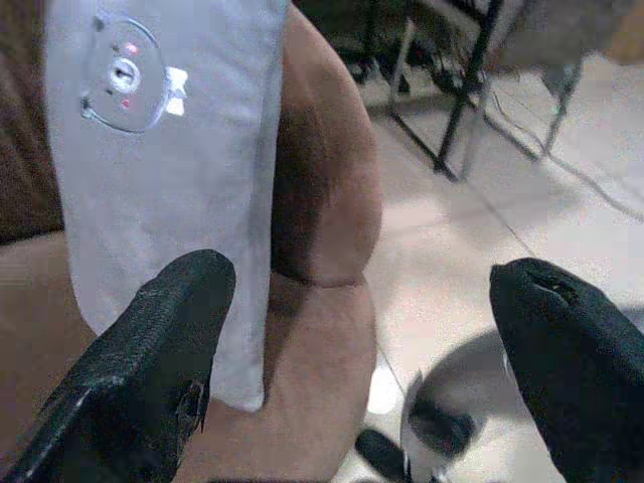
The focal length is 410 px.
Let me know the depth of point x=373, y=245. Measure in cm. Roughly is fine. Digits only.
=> 54
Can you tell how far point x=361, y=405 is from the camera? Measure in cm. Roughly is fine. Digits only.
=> 51
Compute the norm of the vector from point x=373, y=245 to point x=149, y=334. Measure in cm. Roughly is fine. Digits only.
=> 49
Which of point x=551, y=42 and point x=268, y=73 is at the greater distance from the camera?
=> point x=551, y=42
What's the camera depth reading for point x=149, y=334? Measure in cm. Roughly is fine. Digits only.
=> 7
